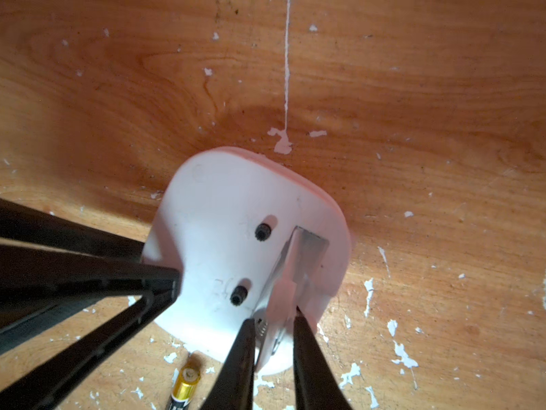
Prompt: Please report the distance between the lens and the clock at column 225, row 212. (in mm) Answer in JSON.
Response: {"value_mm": 102}

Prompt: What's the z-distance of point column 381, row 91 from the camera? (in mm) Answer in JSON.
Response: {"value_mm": 128}

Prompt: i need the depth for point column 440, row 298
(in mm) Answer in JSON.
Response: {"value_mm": 140}

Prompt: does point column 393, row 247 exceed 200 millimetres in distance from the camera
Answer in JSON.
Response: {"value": false}

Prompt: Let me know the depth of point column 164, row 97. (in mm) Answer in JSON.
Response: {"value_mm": 138}

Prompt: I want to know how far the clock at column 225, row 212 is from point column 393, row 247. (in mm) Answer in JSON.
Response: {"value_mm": 103}

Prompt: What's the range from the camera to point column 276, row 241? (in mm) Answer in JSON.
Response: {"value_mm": 101}

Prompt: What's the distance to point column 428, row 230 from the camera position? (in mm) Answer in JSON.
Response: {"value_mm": 135}

